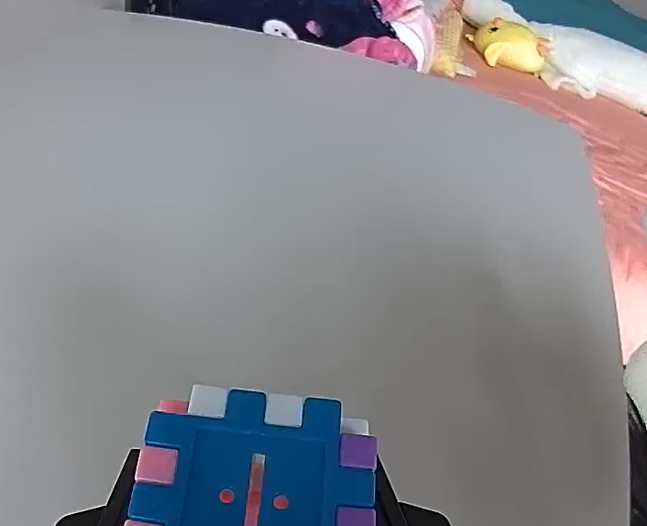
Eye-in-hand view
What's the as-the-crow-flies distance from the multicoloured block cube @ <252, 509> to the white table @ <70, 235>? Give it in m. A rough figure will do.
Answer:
~0.22 m
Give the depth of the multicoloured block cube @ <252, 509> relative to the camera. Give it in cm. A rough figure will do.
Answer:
It's 8 cm away.
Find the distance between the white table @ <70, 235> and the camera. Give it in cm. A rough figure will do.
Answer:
It's 26 cm away.
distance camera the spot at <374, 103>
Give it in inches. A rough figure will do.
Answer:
I'd estimate 16 in.
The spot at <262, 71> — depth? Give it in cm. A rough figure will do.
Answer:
That's 43 cm.
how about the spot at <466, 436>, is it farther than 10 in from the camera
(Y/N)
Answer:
N
